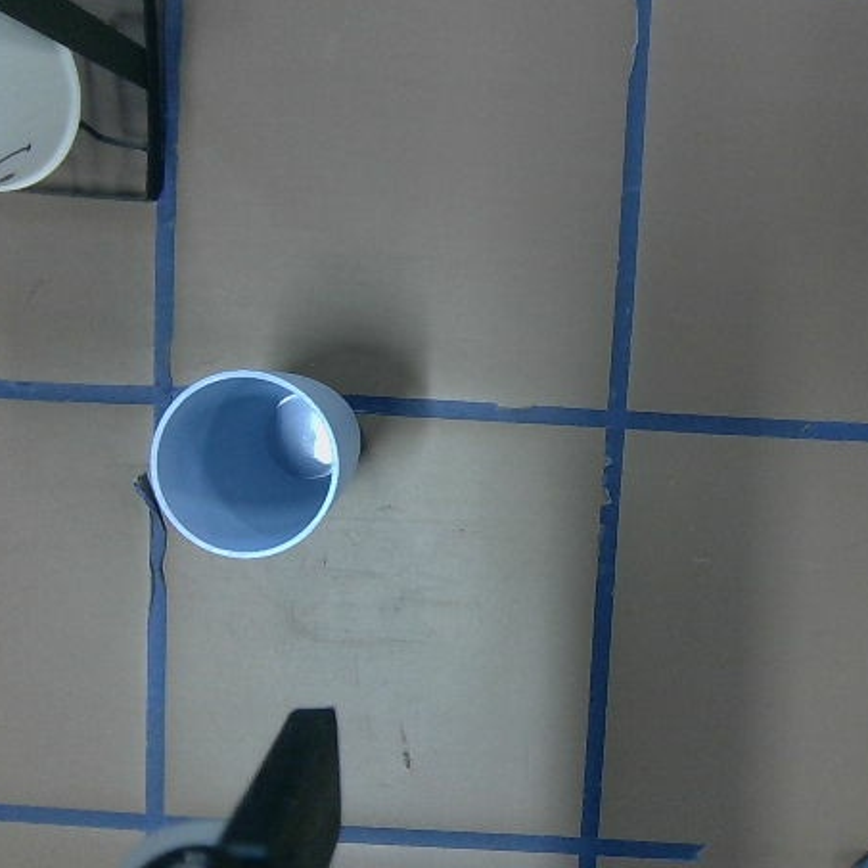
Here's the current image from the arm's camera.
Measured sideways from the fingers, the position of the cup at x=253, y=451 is 6 inches to the left.
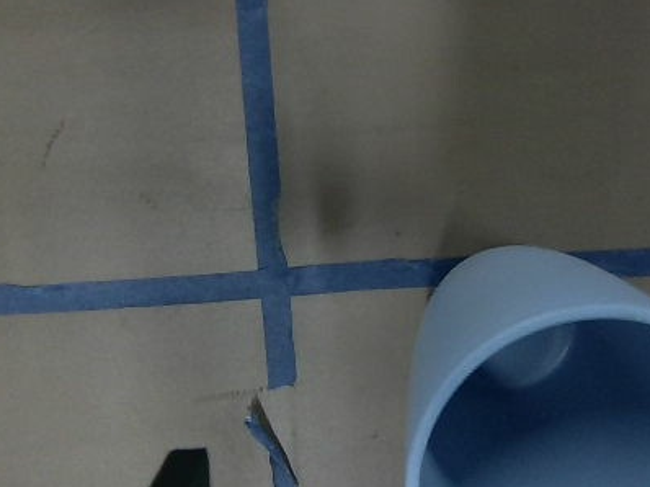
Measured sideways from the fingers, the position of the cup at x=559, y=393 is 2 inches to the right.
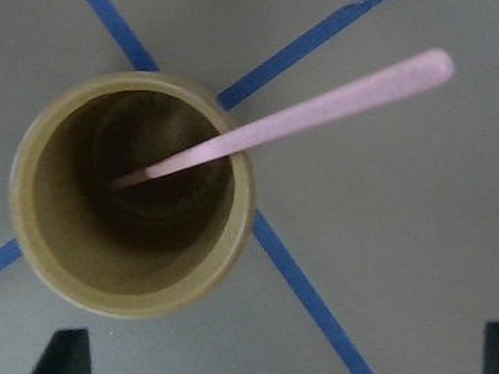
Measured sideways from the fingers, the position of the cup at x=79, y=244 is 3 inches to the left.
